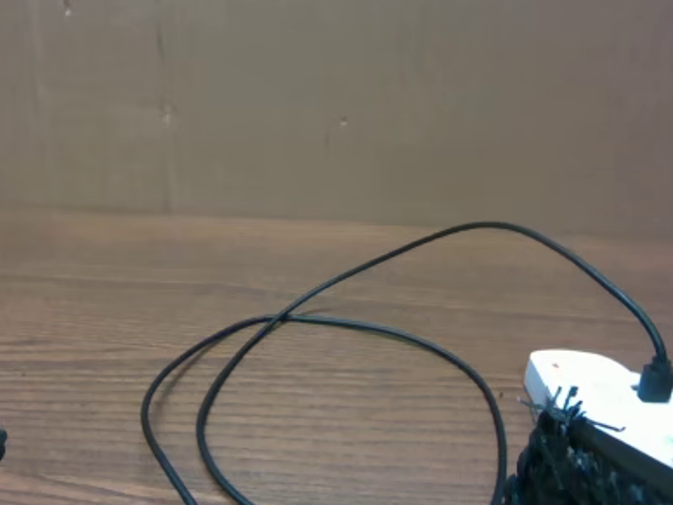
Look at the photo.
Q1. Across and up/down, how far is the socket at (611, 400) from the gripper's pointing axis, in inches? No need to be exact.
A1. right 7, then down 5

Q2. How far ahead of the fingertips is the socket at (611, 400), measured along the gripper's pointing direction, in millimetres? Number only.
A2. 157

